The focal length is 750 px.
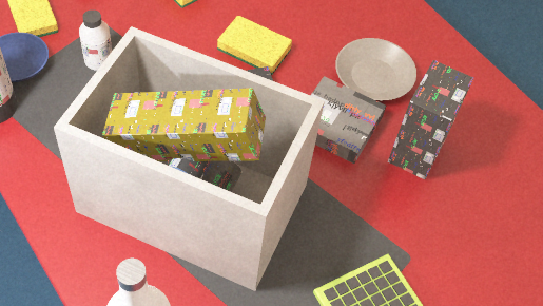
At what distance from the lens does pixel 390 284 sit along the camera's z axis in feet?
3.635

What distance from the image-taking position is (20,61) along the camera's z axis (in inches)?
51.13

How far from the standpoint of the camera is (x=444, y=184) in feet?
4.045

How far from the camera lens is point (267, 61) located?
1.314 meters

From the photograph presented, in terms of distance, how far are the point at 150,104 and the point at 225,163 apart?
0.178 metres

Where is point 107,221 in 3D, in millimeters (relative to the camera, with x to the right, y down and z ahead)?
(-246, 102, 1127)

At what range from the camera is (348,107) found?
1265 mm

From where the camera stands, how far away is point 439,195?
122.0cm

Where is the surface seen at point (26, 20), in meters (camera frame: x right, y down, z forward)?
(-0.435, -0.235, 1.328)

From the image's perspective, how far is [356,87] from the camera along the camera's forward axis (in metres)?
1.325

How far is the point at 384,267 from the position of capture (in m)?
1.120

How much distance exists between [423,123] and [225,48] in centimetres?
40.0

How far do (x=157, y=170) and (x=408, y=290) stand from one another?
16.47 inches
